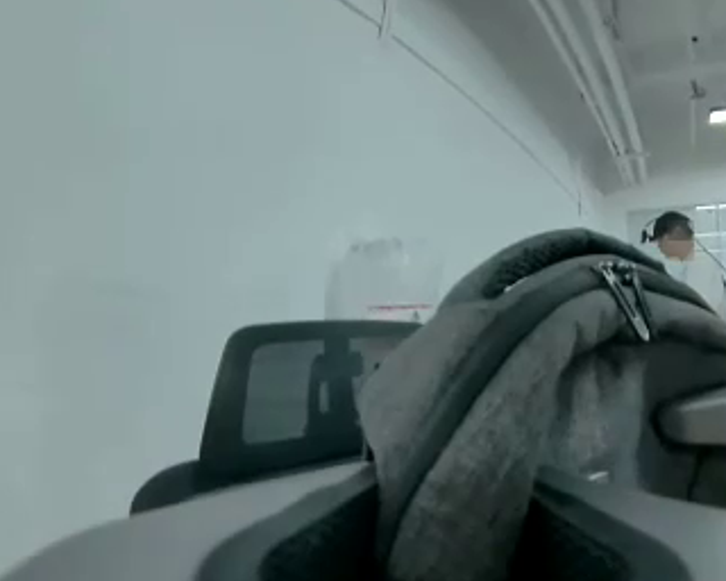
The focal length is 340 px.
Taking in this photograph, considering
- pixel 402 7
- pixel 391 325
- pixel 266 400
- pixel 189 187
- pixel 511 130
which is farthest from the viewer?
pixel 511 130

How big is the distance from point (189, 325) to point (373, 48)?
94.9cm

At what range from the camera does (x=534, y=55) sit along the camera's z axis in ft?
6.356

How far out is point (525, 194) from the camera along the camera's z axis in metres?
1.676

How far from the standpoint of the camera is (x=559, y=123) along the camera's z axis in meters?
2.204

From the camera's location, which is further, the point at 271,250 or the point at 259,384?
the point at 271,250

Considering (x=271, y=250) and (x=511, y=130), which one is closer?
(x=271, y=250)

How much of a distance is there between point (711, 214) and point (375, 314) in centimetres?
394.1

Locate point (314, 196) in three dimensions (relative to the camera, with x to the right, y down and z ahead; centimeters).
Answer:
(-12.2, -22.9, 83.5)

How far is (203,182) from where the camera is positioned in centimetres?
66.4

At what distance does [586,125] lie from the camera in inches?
103.56

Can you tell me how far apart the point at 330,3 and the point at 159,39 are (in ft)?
1.722

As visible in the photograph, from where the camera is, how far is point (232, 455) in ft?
1.095

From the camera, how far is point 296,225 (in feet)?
2.631

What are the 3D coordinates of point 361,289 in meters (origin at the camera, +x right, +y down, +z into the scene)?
(-0.003, -0.003, 0.762)

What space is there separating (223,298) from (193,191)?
21.6 centimetres

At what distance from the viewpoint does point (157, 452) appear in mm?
575

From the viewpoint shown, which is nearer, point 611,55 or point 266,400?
point 266,400

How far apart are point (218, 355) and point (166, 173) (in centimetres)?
36.0

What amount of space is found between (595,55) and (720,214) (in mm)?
2469

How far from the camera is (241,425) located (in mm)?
341

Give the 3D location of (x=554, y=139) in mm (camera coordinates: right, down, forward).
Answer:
(1333, -1115, 2097)

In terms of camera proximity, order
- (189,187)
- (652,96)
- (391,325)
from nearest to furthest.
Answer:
(391,325) → (189,187) → (652,96)
